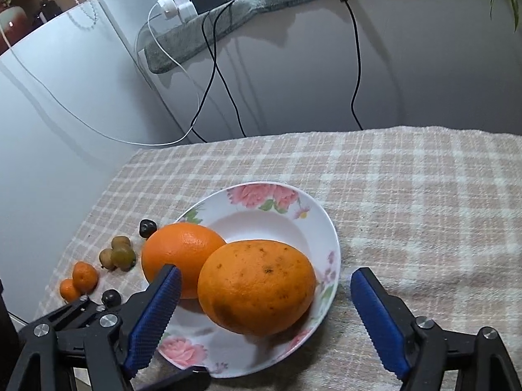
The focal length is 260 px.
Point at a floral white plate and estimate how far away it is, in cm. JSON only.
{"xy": [277, 211], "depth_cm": 22.9}
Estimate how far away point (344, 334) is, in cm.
15.6
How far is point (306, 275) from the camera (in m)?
0.144
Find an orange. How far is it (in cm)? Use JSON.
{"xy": [256, 287], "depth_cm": 12.9}
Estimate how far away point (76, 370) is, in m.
0.198
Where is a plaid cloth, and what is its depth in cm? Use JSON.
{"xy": [475, 226], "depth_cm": 16.0}
